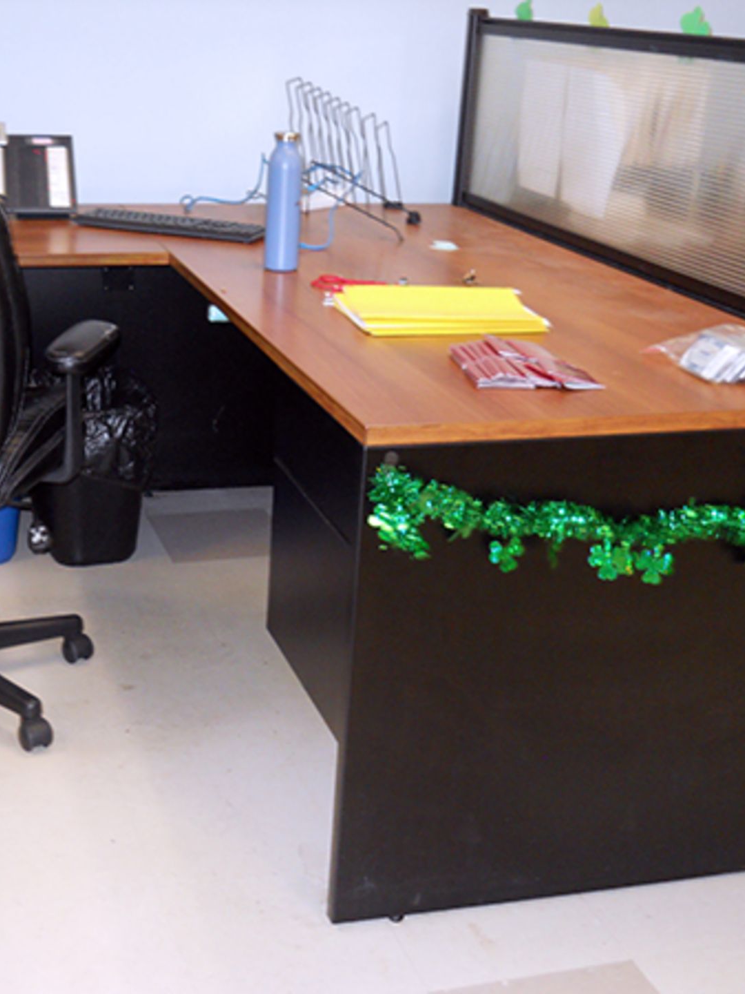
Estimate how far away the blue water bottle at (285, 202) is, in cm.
244.5
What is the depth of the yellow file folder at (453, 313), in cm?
214.6
